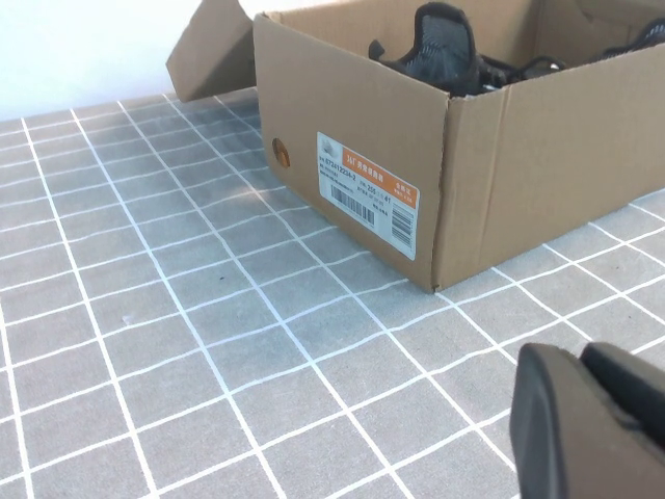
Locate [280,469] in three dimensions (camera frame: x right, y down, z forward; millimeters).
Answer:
(-22, 94, 288)

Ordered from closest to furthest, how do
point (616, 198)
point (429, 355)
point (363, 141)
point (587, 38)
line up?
point (429, 355)
point (363, 141)
point (616, 198)
point (587, 38)

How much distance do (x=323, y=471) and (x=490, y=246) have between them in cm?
18.5

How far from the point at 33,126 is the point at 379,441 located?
1.663ft

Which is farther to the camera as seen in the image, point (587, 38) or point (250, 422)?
point (587, 38)

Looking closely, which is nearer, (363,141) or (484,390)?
(484,390)

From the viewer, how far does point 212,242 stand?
0.447m

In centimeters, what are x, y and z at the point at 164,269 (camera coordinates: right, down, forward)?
(-10.9, 0.4, 42.1)

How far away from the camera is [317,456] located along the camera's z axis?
293mm

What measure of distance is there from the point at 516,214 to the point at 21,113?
515 millimetres

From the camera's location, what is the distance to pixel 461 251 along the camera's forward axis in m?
0.381

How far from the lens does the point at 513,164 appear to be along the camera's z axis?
0.367m

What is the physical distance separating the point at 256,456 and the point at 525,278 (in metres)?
0.208

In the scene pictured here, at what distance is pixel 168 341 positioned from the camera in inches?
14.25

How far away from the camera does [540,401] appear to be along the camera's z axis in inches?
3.78

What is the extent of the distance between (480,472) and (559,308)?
0.134 metres

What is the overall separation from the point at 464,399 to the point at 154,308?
193 millimetres

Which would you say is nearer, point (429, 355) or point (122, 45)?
point (429, 355)

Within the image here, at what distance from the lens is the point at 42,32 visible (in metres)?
0.619

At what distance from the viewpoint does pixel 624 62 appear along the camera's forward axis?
1.241 feet

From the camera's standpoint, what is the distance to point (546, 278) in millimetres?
402

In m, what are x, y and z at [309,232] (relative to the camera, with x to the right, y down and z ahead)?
(-0.014, -0.023, 0.454)

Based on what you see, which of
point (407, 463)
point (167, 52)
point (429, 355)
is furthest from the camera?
point (167, 52)
